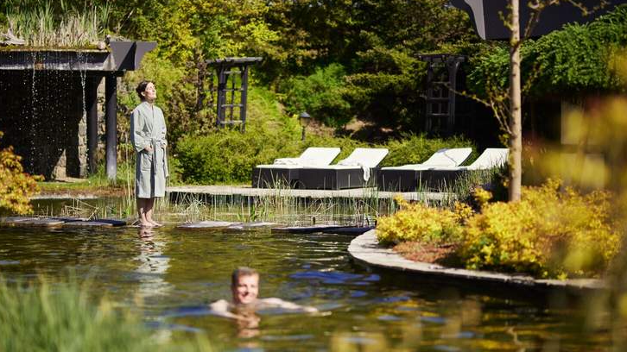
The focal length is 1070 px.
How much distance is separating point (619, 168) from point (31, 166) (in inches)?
909

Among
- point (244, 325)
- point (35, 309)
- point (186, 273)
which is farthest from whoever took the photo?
point (186, 273)

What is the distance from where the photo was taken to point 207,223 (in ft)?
48.7

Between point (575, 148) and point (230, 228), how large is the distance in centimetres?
513

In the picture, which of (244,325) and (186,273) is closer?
(244,325)

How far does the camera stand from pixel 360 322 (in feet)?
25.1

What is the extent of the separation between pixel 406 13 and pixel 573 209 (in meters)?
28.7

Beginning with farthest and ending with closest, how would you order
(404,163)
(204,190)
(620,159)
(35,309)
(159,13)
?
1. (159,13)
2. (404,163)
3. (204,190)
4. (620,159)
5. (35,309)

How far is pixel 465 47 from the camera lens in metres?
33.0

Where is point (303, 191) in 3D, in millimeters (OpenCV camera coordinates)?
(-191, 306, 20485)

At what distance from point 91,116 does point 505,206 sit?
59.3ft

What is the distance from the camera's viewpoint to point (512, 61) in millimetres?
10621

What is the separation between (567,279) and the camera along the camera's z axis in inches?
344

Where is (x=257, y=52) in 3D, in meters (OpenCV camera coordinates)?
(-1.97, -4.38, 37.76)

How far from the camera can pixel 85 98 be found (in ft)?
88.7

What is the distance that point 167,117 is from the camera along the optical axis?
29077 millimetres

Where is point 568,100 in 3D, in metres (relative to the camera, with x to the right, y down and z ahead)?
(3.68, -1.09, 15.42)

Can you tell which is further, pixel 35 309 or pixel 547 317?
pixel 547 317

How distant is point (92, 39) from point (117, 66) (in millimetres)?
1153

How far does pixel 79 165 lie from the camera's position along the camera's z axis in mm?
27808

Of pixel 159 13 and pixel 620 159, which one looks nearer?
pixel 620 159

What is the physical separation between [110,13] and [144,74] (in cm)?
486

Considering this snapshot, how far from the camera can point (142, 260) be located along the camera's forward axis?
1118cm
